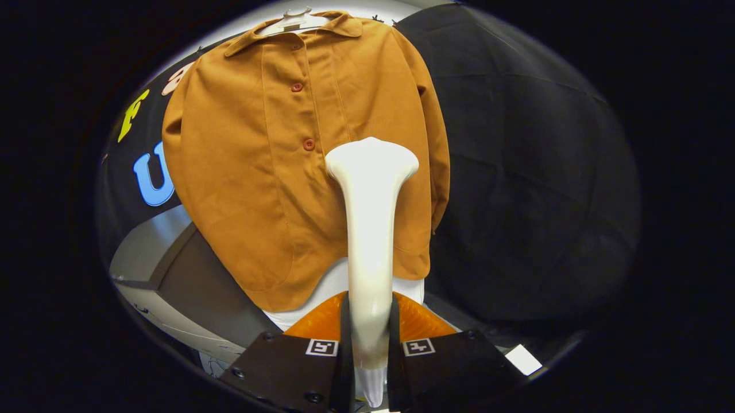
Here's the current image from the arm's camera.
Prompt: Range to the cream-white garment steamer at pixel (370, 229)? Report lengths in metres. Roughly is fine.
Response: 0.13 metres

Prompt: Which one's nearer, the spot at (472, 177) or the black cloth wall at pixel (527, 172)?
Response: the black cloth wall at pixel (527, 172)

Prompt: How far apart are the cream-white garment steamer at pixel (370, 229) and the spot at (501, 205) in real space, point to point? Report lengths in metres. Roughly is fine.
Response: 0.56 metres

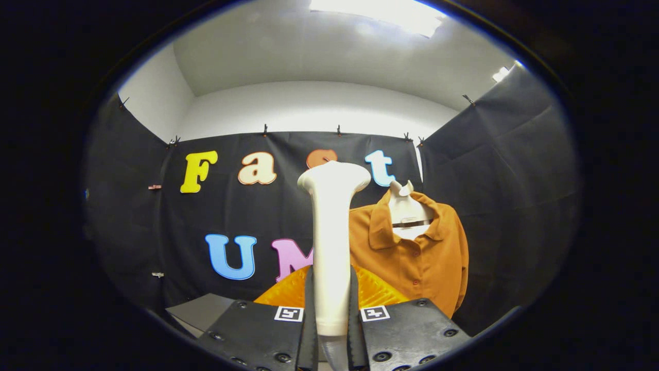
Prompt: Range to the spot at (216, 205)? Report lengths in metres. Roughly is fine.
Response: 0.82 metres

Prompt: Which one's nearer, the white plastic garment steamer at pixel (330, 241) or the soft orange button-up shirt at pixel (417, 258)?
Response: the white plastic garment steamer

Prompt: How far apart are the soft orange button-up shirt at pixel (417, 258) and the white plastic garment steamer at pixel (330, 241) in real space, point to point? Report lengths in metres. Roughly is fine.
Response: 0.36 metres

